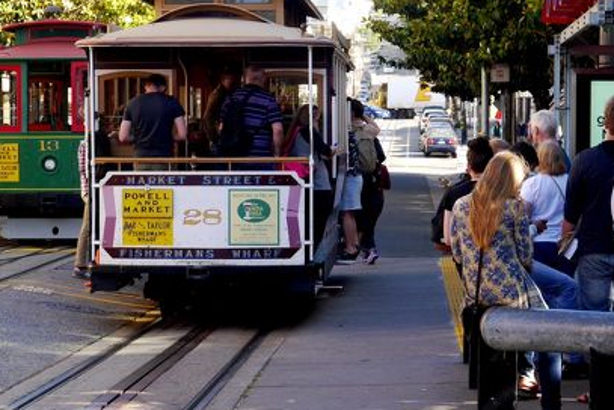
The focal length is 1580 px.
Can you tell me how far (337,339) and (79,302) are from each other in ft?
12.0

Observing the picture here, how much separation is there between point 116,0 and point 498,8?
551 inches

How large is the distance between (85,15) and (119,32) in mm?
24396

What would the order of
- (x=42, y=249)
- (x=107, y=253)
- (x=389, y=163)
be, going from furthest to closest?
(x=389, y=163), (x=42, y=249), (x=107, y=253)

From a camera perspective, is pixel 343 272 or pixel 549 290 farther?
pixel 343 272

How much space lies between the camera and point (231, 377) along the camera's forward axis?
1144 centimetres

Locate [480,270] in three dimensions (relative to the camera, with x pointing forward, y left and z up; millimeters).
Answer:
(9101, -995, -376)

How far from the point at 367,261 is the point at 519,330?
1204 cm

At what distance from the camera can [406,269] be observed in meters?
19.5

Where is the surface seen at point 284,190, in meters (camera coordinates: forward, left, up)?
(13.78, 0.20, 0.12)

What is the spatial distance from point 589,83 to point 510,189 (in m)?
6.14

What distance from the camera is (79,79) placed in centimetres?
2221

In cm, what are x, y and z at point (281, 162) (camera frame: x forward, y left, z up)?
(1396, 23, 38)

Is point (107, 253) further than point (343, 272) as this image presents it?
No

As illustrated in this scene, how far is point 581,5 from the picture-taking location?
14198mm

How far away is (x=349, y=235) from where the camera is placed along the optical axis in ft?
61.3

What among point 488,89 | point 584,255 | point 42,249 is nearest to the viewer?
point 584,255

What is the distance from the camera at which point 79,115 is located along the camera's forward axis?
22.6 m

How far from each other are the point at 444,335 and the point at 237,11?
425cm

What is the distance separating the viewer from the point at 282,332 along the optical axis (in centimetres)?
1404

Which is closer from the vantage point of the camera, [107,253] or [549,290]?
[549,290]

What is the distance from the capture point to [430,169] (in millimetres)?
56146

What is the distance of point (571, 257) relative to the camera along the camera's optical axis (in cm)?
1124
